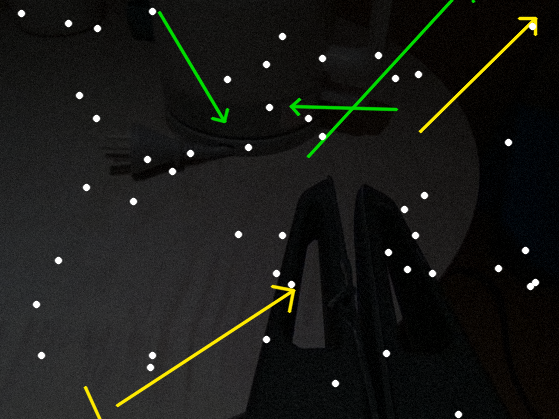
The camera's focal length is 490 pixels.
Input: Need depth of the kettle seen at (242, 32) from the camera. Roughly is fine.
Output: ~32 cm
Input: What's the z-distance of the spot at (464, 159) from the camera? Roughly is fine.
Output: ~40 cm
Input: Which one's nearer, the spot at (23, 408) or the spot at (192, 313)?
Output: The spot at (23, 408)
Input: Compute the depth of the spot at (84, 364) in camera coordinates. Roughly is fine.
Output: ~26 cm
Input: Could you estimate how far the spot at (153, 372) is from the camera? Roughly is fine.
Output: ~26 cm
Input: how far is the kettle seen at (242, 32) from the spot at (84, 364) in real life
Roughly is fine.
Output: ~22 cm
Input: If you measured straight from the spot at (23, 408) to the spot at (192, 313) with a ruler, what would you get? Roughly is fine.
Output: ~9 cm
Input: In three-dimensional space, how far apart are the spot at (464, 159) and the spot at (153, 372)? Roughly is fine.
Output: ~29 cm
